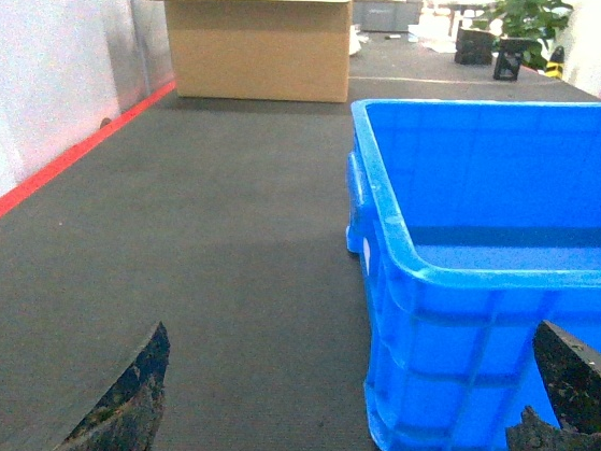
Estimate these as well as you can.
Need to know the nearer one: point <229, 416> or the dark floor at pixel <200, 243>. Point <229, 416>.
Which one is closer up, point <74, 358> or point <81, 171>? Point <74, 358>.
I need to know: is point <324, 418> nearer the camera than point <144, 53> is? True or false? True.
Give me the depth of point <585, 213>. ~21.1 in.
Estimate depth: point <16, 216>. ~24.2 in.
